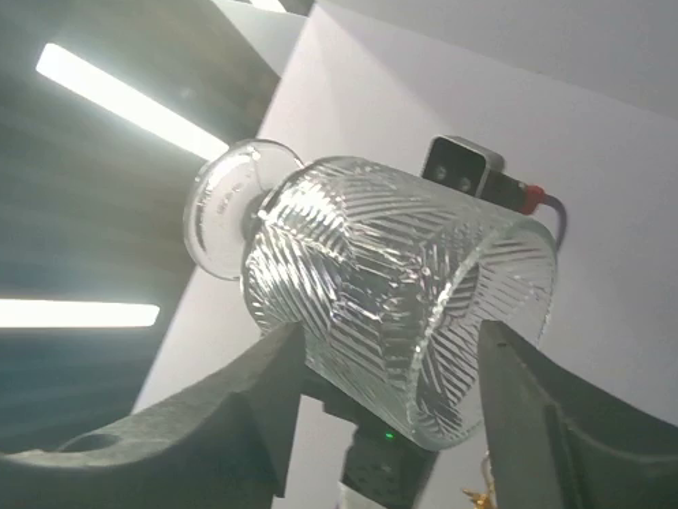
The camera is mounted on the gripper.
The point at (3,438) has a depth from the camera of 9.0ft.
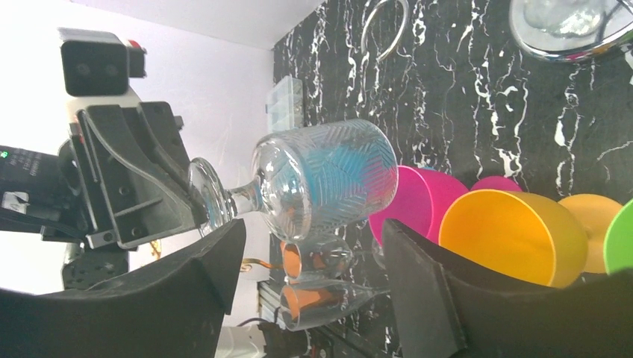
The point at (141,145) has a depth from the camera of 0.7ft.
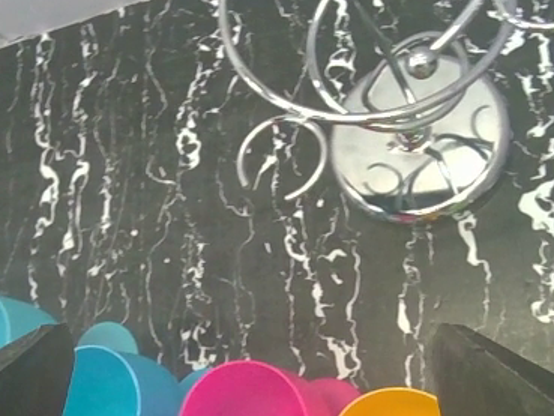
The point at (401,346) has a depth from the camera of 1.6ft.
